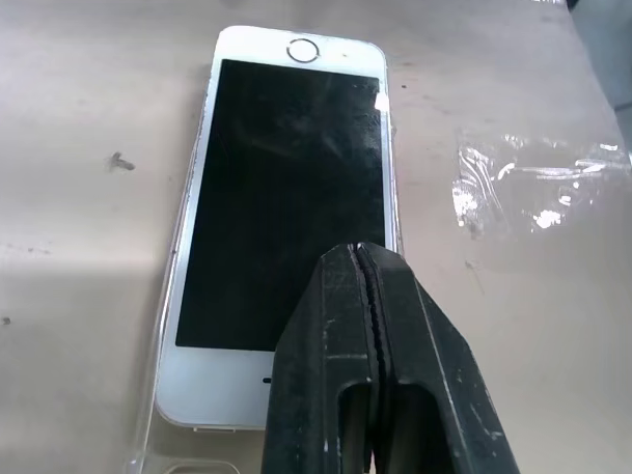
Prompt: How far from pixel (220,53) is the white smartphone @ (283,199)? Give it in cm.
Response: Somewhere around 5.5cm.

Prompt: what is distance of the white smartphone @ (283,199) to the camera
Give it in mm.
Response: 111mm.

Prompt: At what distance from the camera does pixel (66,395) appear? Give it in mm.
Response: 89mm.

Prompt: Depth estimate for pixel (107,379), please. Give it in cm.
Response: Pixel (107,379) sits about 9.2cm away.

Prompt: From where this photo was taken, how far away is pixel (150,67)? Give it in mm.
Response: Its depth is about 138mm.

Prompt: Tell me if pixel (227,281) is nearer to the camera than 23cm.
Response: Yep

